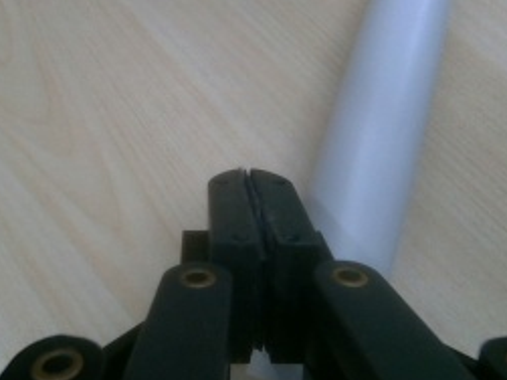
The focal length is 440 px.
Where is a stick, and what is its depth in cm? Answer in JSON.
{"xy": [384, 136], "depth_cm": 12.5}
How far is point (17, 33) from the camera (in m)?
0.16
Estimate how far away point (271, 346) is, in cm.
7.8
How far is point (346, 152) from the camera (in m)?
0.12
